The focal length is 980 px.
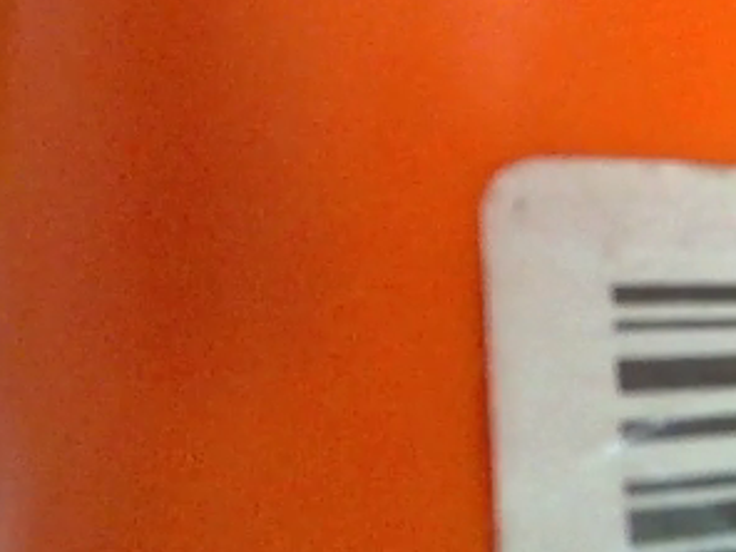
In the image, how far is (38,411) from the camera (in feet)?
0.171

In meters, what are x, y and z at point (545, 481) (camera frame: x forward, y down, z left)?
(0.045, 0.009, -0.008)

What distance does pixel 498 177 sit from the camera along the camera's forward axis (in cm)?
4.6

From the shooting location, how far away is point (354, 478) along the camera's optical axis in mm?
46

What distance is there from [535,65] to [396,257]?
0.45 inches

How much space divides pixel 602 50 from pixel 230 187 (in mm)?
19

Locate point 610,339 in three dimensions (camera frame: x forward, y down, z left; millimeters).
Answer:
(46, 3, -11)

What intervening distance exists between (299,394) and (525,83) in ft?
0.060

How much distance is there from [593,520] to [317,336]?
0.015 metres

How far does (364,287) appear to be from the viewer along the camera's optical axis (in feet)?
0.150

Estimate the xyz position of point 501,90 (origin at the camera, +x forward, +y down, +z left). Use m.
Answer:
(0.046, -0.009, -0.006)

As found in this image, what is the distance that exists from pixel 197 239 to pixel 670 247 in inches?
0.90

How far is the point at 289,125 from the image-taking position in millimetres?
47

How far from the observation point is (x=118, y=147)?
0.163 ft

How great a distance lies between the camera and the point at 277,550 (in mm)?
46

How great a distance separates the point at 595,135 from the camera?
0.153 feet

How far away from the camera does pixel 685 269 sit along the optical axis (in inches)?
1.84
